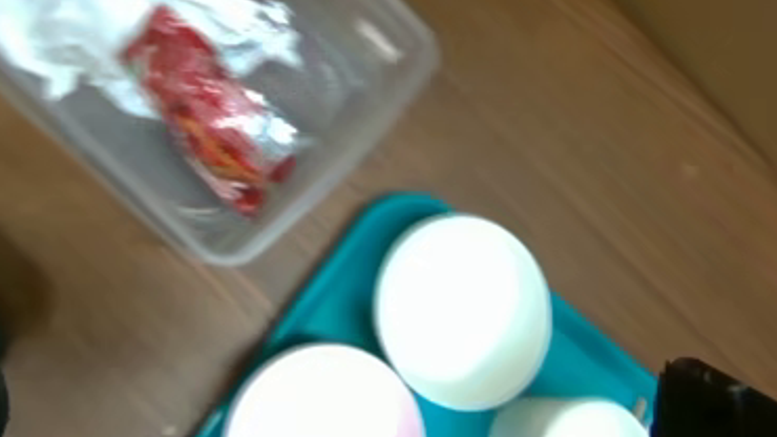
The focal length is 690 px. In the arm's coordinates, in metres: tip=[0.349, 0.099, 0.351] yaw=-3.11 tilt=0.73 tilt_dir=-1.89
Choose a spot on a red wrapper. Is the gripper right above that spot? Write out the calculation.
Red wrapper: pixel (234, 137)
Spot straight below the gripper: (162, 312)
Offset right in the image ≈ 0.035 m
Offset up in the image ≈ 0.109 m
Image right, in the arm's axes = (cos(yaw), sin(yaw)) = (cos(-3.11), sin(-3.11)) = (-1.000, -0.032)
Image up, in the arm's axes = (-sin(yaw), cos(yaw)) = (0.032, -1.000)
Move = offset right × image right + offset up × image up = 0.035 × (-1.000, -0.032) + 0.109 × (0.032, -1.000) = (-0.032, -0.110) m
Goal = tip + move = (0.349, 0.099) + (-0.032, -0.110) = (0.317, -0.011) m
Length of the move = √((-0.032)² + (-0.110)²) = 0.115 m
Lined up (within 0.02 m)? 0.115 ≥ 0.02, so no
